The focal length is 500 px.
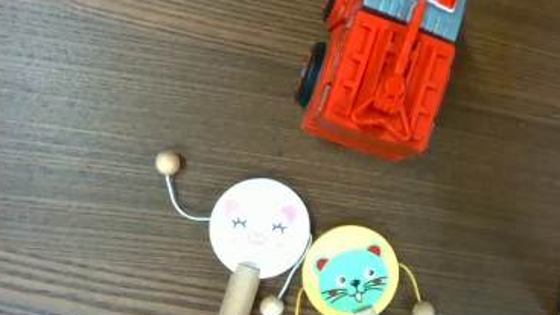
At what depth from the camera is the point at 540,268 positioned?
0.26 meters

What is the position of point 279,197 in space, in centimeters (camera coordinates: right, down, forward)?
(0.0, 2.0, 24.9)

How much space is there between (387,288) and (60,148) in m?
0.18

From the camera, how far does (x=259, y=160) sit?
0.846 feet

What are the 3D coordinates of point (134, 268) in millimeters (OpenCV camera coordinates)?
(-72, 56, 253)

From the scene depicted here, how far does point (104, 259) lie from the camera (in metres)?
0.25

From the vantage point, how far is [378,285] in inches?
9.78

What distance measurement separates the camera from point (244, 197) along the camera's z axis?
24.8 cm

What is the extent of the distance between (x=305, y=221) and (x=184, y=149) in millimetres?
71

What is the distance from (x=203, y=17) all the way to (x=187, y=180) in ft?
0.27

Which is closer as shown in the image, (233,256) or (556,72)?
(233,256)

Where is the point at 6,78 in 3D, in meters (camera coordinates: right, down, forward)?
(-0.133, -0.038, 0.253)

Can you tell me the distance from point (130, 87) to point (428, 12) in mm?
149

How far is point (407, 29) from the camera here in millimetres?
192

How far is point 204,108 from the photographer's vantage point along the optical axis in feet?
0.84

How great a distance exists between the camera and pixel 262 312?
0.25 metres

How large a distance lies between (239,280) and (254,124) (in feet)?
0.26

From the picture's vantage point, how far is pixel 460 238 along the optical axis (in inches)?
10.31

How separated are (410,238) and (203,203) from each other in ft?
0.36
